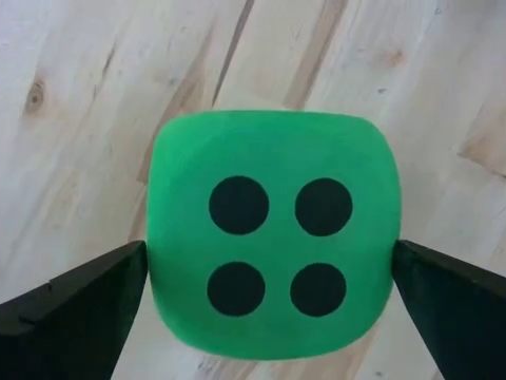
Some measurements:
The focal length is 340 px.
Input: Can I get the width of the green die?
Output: 7.3 cm
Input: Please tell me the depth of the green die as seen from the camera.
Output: 9.6 cm
